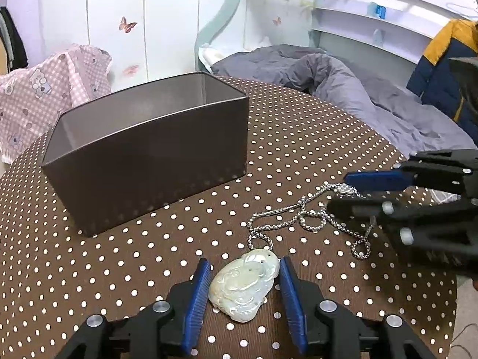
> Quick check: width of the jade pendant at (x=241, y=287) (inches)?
1.1
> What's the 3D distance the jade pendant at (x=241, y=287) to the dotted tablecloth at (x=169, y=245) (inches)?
2.2
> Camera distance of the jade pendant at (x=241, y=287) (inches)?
4.3
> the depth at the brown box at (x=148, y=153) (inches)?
4.9
